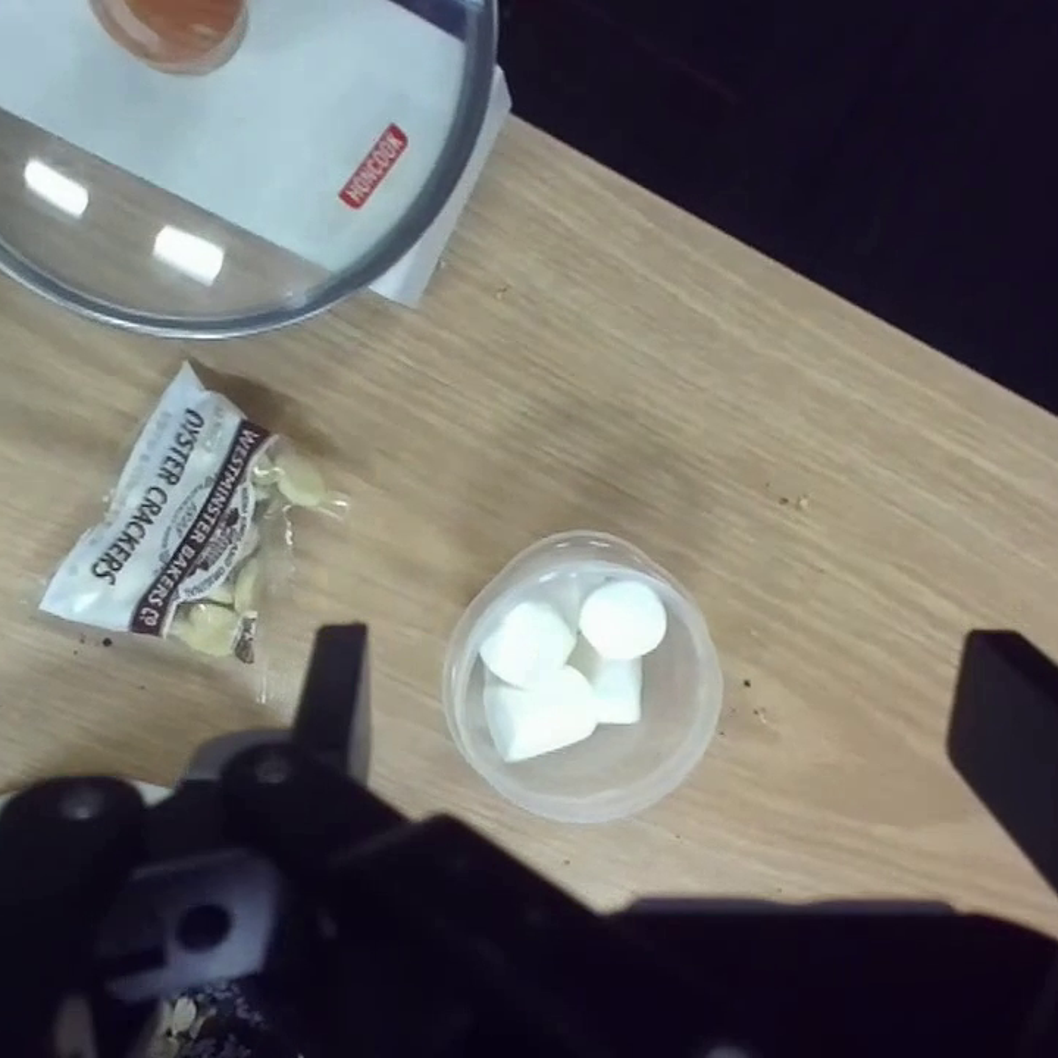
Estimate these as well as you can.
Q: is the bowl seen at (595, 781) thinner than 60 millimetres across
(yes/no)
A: no
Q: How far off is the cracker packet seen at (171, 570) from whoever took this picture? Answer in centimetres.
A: 37.1 centimetres
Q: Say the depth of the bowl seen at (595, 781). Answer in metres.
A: 0.379 metres
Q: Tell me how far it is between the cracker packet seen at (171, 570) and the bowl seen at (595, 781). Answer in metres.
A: 0.165 metres
